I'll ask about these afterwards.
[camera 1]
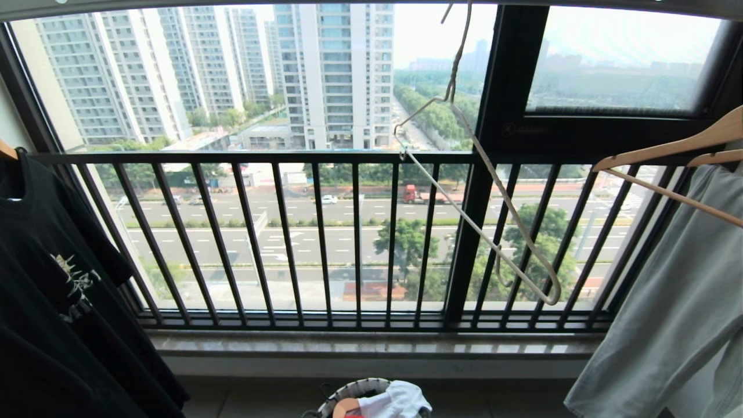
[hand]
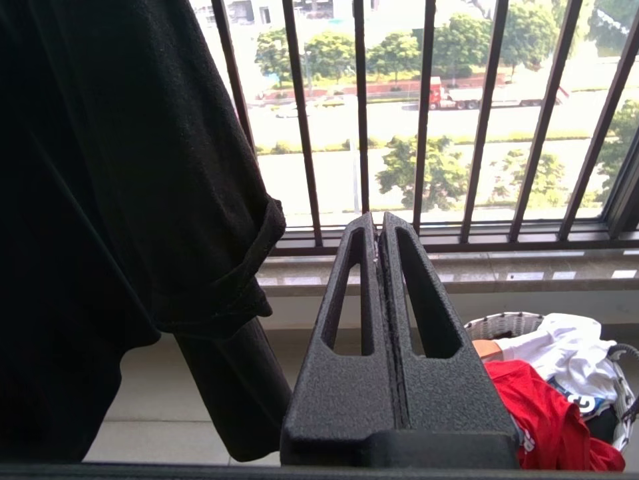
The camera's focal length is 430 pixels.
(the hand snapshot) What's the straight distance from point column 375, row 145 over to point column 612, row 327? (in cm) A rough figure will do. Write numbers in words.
eighty-seven centimetres
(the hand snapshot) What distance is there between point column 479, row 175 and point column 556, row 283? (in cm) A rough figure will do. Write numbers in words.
thirty-four centimetres
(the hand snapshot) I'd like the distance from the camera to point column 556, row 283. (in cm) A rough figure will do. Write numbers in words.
one hundred six centimetres
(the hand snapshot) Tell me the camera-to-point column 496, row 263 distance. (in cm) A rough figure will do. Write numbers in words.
one hundred eleven centimetres
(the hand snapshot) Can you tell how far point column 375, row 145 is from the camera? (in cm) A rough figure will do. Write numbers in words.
ninety-seven centimetres
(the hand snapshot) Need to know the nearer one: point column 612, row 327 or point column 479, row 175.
point column 479, row 175
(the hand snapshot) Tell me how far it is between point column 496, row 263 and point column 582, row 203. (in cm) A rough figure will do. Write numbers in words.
twenty-seven centimetres
